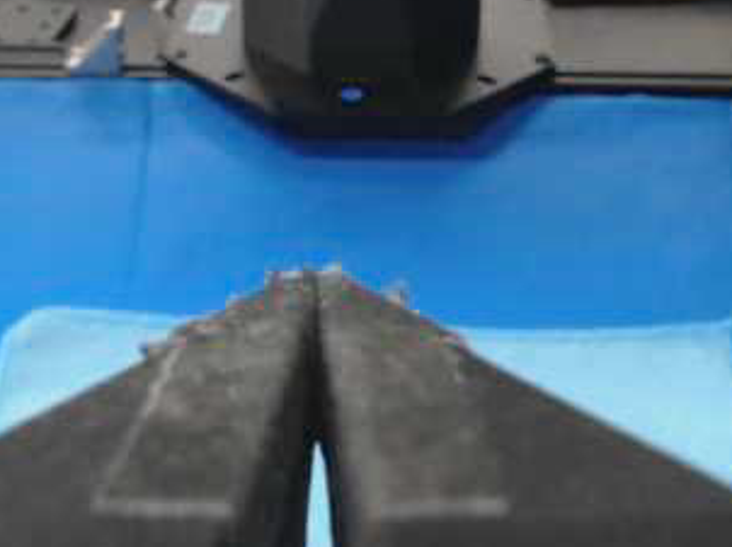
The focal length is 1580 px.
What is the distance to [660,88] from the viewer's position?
2.505 feet

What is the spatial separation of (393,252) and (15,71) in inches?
9.38

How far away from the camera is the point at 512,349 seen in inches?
24.02

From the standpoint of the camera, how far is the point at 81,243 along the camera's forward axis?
65.9 cm

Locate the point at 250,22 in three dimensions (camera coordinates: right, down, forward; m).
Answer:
(-0.054, -0.117, 0.730)

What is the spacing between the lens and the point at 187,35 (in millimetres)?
761

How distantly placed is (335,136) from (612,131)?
0.130 meters

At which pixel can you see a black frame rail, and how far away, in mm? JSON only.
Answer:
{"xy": [730, 15], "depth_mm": 827}

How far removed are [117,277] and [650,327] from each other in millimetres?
215

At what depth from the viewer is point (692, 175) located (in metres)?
0.709

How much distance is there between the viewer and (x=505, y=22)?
0.768 m

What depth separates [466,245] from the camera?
2.172 feet

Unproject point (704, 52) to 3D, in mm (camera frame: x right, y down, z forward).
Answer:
(169, -111, 789)

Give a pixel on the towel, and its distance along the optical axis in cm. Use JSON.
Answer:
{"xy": [633, 381], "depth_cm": 59.7}

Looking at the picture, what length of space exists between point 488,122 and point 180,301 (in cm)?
18.6

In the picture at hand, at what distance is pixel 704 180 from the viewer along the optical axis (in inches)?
27.78
